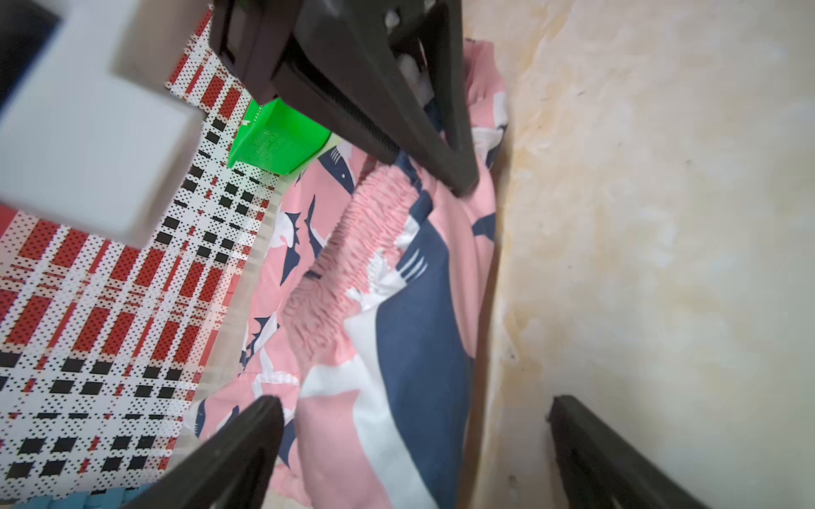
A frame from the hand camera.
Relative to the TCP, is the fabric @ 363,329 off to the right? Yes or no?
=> No.
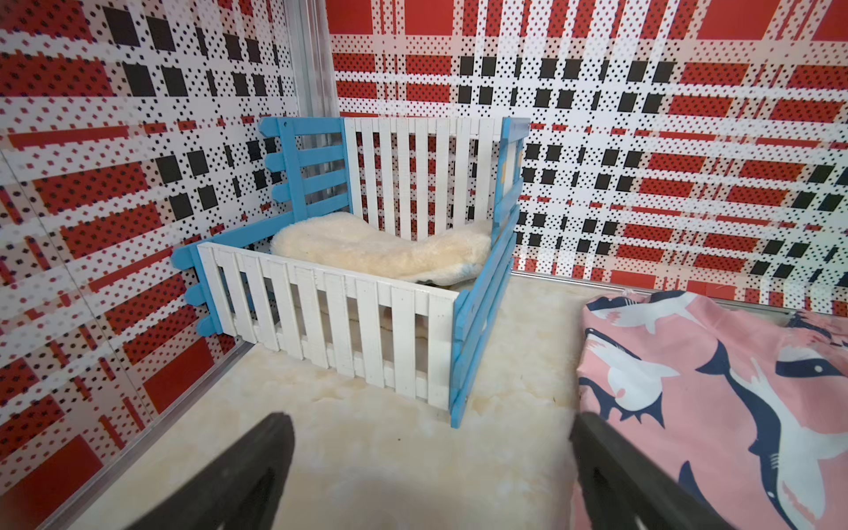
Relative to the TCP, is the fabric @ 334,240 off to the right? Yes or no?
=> No.
